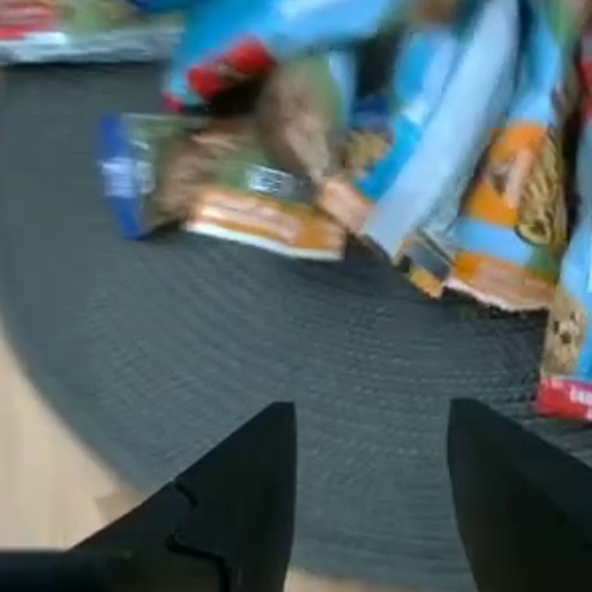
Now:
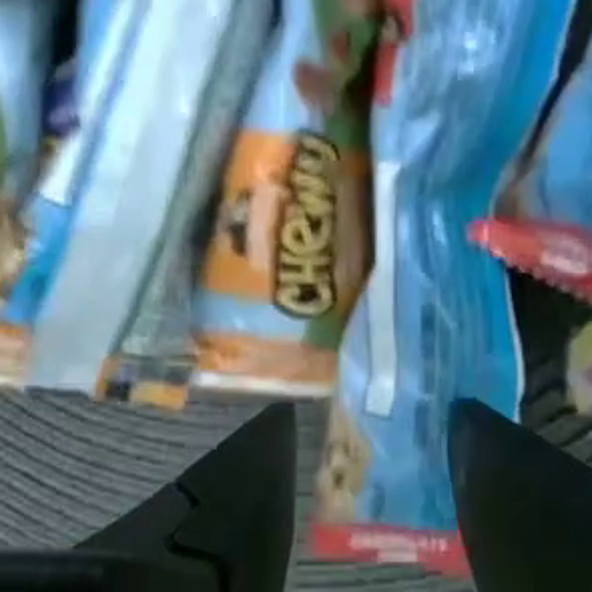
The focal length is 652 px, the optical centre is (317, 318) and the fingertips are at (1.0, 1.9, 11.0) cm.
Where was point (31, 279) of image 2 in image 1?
[375, 179]
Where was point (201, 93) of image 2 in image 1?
[490, 100]
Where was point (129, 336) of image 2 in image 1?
[428, 224]
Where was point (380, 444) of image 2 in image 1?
out of view
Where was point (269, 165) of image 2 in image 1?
[530, 140]
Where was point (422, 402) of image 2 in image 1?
out of view
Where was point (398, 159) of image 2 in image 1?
out of view
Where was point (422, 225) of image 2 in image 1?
out of view
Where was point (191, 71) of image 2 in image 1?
[482, 88]
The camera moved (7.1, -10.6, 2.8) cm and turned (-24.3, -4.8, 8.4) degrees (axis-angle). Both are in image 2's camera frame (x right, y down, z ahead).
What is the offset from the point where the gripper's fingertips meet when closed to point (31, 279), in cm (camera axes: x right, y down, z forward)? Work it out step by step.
In image 1: (375, 179)
Lens distortion: small
Corrected for the turn = (375, 179) rotated by (24.3, 4.8, -8.4) degrees = (401, -179)
Disparity in y = -179 - 279 = -458 px
Pixels from centre = -179 - 318 = -497 px
Depth = (focal length · move down - pixels from centre · move ahead) / disparity = (652 · (-10.6) - (-497) · 2.8) / (-458) = (-6911.2 - (-1391.6)) / (-458) = -5519.6 / (-458) = 12.1 cm
Right of the camera = (x - centre x) · depth / focal length = (31 - 317) · 12.1 / 652 = -5.3 cm
Down from the camera = (y - centre y) · depth / focal length = (279 - 318) · 12.1 / 652 = -0.7 cm
From the fingertips = (right, down, depth) - fingertips = (-5.3, -0.7, 12.1) - (1.0, 1.9, 11.0) = (-6.3, -2.6, 1.1) cm
Between the fingers? no
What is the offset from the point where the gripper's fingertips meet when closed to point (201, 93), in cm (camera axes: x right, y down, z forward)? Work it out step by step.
In image 1: (490, 100)
Lens distortion: small
Corrected for the turn = (490, 100) rotated by (24.3, 4.8, -8.4) degrees = (544, -339)
Disparity in y = -339 - 93 = -432 px
Pixels from centre = -339 - 318 = -657 px
Depth = (focal length · move down - pixels from centre · move ahead) / disparity = (652 · (-10.6) - (-657) · 2.8) / (-432) = (-6911.2 - (-1839.6)) / (-432) = -5071.6 / (-432) = 11.7 cm
Right of the camera = (x - centre x) · depth / focal length = (201 - 317) · 11.7 / 652 = -2.1 cm
Down from the camera = (y - centre y) · depth / focal length = (93 - 318) · 11.7 / 652 = -4.0 cm
From the fingertips = (right, down, depth) - fingertips = (-2.1, -4.0, 11.7) - (1.0, 1.9, 11.0) = (-3.1, -5.9, 0.7) cm
Between the fingers? no
